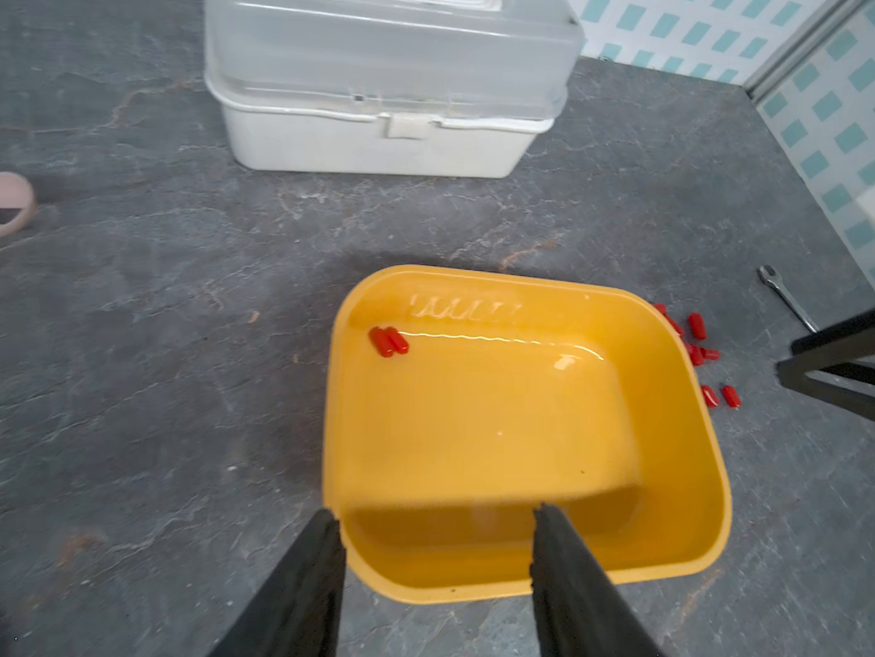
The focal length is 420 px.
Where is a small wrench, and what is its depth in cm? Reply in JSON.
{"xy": [770, 276], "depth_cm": 46.4}
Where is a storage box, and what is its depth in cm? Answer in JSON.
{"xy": [393, 51], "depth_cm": 26.9}
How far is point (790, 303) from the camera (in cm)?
45.6
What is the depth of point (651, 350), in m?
0.308
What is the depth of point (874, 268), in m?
0.572
